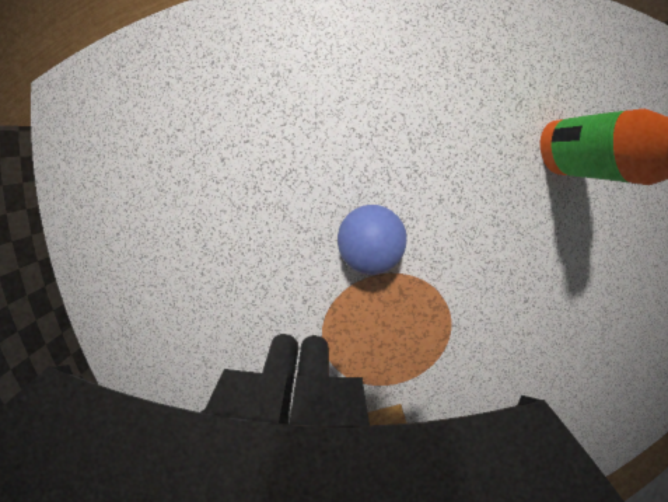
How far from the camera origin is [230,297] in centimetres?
22.6

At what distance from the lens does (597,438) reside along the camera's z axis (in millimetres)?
290

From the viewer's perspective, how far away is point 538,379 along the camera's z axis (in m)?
0.247

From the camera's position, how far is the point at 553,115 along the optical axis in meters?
0.179

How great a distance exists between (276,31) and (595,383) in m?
0.482

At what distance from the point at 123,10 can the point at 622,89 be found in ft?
4.392

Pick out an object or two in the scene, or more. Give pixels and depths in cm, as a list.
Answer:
- coaster (387, 328): 22.5 cm
- bottle (628, 147): 10.2 cm
- ball (371, 239): 16.6 cm

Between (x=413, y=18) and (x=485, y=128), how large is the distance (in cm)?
9.3

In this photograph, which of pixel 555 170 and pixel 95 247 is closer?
pixel 555 170

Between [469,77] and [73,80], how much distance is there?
335 mm

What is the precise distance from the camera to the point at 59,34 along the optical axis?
0.672m

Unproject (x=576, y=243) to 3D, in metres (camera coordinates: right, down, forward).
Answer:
(0.207, -0.001, 0.207)

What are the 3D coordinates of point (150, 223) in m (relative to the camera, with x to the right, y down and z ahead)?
(-0.143, -0.019, 0.211)

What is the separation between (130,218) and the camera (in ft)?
0.690

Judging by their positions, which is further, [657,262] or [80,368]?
[80,368]

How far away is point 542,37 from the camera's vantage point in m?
0.161

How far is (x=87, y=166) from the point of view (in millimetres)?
199

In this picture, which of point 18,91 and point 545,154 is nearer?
point 545,154
